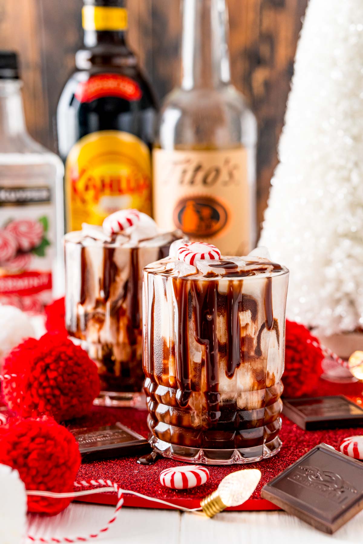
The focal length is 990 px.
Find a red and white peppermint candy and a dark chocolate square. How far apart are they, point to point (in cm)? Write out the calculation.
Red and white peppermint candy: pixel (184, 476), depth ≈ 49.7 cm
Dark chocolate square: pixel (110, 442), depth ≈ 54.6 cm
Difference in the image plane ≈ 4.2 cm
Depth difference = 54.6 - 49.7 = 4.9 cm
Distance = √(difference in the image plane² + depth difference²) = √(4.2² + 4.9²) = 6.5 cm
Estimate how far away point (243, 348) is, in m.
0.52
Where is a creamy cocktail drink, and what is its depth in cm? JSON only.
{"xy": [214, 353], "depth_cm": 51.7}
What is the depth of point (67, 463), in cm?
48.5
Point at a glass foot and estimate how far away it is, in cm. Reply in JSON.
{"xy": [216, 453], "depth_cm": 53.1}
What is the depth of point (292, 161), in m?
0.70
